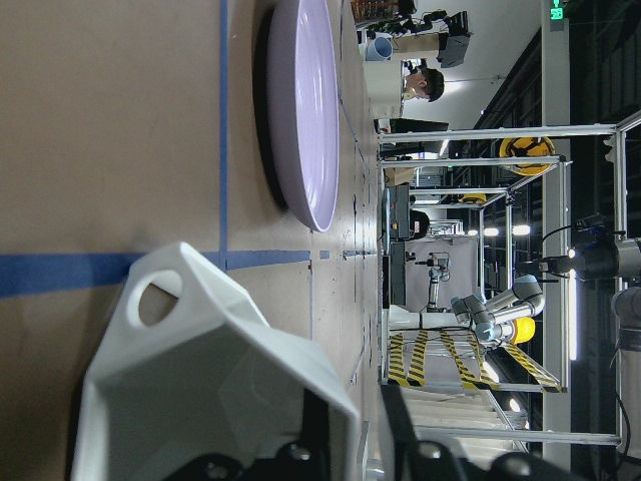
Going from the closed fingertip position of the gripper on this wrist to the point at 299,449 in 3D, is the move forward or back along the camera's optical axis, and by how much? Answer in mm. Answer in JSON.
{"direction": "back", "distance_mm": 47}

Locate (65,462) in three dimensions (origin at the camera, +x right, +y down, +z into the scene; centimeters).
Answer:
(-6.9, 5.9, 12.3)

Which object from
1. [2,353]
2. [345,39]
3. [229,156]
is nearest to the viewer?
[2,353]

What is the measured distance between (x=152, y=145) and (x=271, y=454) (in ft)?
0.371

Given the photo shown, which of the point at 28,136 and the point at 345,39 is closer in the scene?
the point at 28,136

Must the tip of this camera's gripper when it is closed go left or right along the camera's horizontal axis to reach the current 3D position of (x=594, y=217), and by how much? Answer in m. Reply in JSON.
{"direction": "right", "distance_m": 0.535}

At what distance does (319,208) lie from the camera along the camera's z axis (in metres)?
0.418

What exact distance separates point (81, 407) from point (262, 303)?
177mm

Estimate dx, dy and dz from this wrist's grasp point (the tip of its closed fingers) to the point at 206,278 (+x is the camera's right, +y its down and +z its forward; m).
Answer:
(-0.054, -0.045, 0.005)

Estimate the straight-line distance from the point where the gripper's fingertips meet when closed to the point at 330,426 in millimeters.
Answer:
32

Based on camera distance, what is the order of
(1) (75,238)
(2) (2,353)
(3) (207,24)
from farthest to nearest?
(3) (207,24) → (1) (75,238) → (2) (2,353)

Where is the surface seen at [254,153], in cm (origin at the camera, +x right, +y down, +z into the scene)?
(-4.3, -5.3, 28.6)

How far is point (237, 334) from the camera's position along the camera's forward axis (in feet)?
0.457

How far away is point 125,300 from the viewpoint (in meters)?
0.146

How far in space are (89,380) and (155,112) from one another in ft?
0.312

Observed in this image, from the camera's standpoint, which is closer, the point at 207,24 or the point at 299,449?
the point at 299,449

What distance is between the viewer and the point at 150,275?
15.2 centimetres

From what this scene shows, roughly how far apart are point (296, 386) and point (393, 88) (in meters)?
1.480

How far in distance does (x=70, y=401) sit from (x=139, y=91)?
0.101m

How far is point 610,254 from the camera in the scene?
89.7cm

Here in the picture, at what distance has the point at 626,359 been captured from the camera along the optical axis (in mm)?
993

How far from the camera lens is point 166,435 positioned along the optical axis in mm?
144

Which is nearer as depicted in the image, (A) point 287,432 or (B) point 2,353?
(B) point 2,353

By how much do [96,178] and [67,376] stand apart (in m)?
0.056

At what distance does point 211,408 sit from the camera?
0.486 feet

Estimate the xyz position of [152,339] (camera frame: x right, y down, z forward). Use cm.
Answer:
(-5.0, 2.9, 13.5)

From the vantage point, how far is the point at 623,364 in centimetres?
100.0
